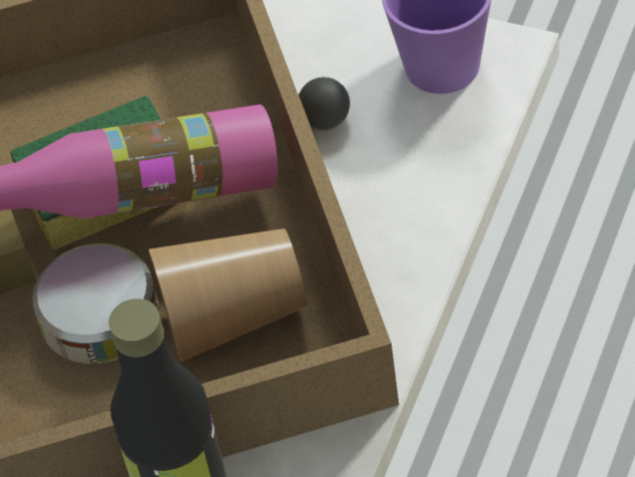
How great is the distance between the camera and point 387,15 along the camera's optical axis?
163.4 cm

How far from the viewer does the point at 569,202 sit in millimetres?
2783

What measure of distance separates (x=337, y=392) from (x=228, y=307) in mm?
94

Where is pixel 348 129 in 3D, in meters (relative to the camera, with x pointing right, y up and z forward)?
(0.023, 0.081, 1.675)

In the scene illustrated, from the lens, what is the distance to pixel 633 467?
2548 mm

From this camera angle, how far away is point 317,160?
1563 mm

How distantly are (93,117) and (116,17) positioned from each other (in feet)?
0.358

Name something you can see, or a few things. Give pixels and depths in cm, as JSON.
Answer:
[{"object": "ball", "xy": [324, 102], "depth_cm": 164.6}]

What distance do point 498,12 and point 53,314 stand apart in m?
1.535

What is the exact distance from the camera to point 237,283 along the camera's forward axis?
1511mm

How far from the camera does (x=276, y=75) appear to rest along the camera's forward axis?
161.4 centimetres

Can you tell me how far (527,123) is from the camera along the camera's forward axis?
168.4 cm

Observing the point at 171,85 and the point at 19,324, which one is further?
the point at 171,85

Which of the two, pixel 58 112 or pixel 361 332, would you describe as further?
pixel 58 112

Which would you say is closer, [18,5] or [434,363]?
[18,5]

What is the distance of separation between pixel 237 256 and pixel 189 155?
0.288 feet

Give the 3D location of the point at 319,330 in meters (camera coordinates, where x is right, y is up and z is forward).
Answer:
(0.002, -0.064, 1.564)

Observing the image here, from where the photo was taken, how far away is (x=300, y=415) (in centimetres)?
150.1
